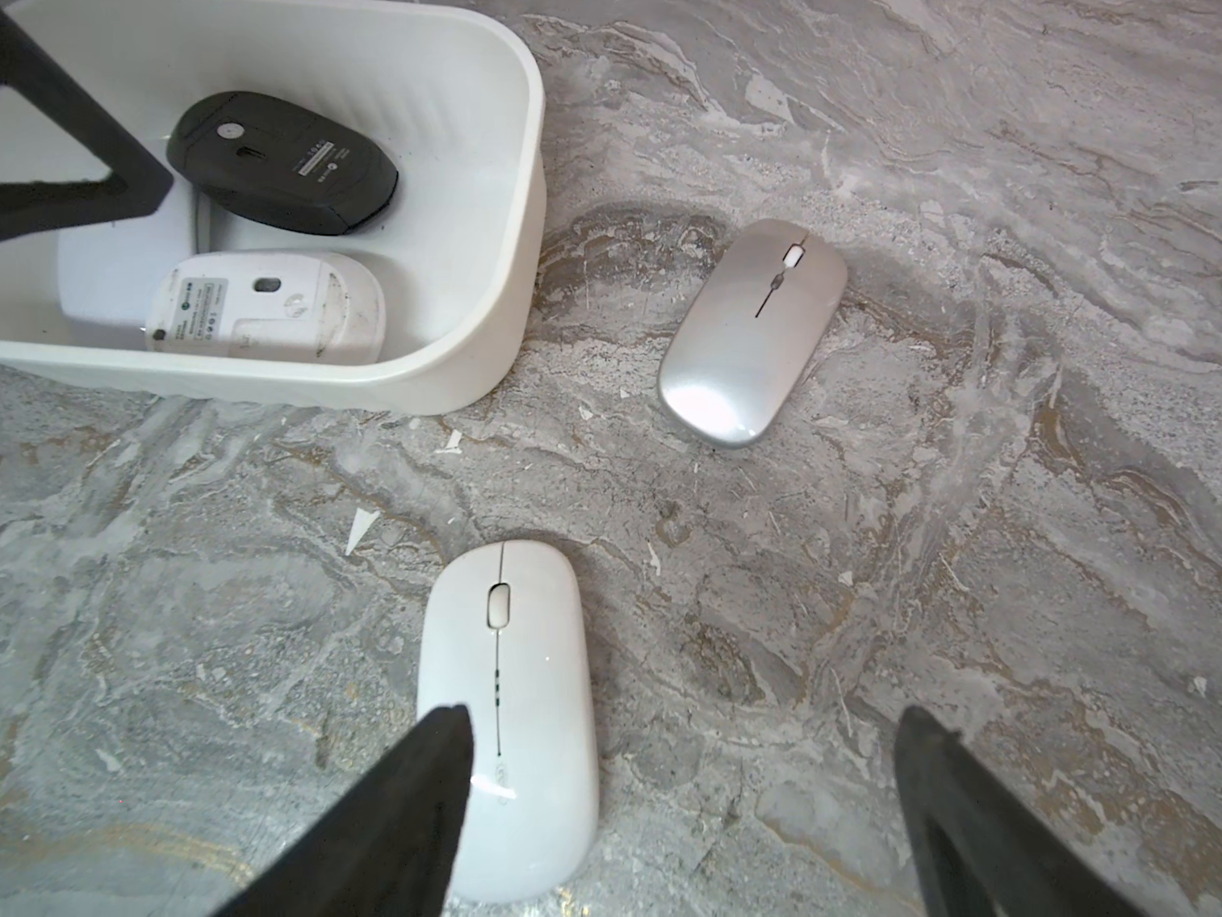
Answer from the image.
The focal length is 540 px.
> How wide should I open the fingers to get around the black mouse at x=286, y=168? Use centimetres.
approximately 5.8 centimetres
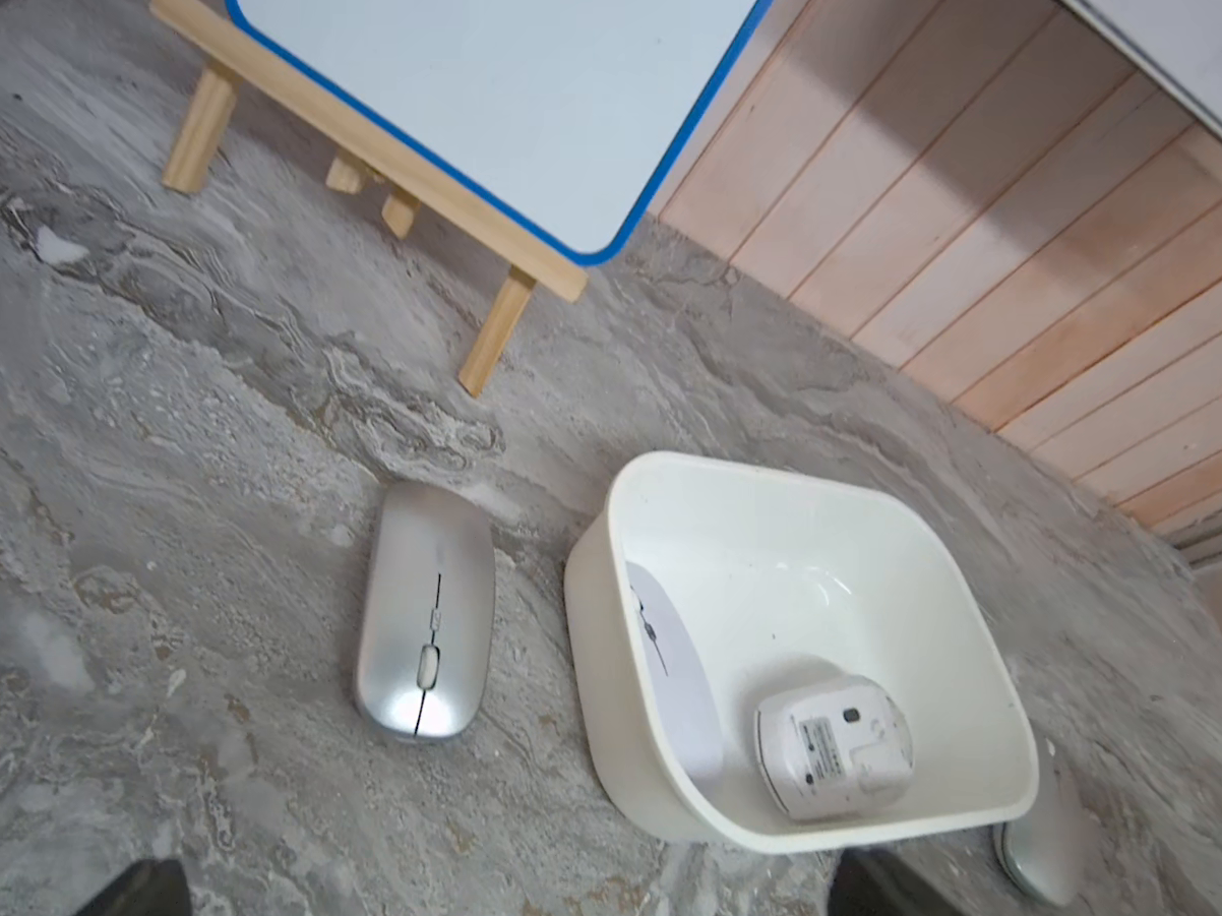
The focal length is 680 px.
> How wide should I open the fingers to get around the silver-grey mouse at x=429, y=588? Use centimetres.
approximately 5.3 centimetres
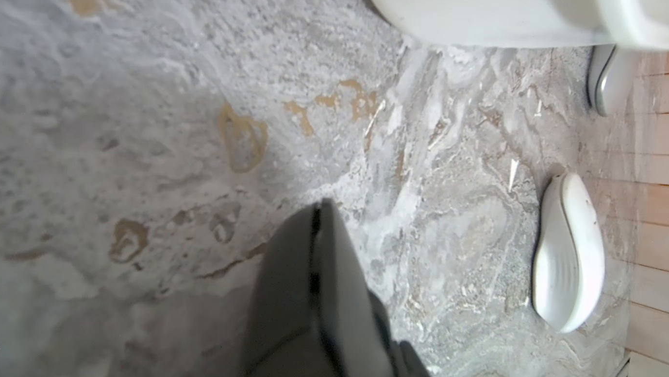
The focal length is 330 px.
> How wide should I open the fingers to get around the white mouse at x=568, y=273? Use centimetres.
approximately 4.7 centimetres
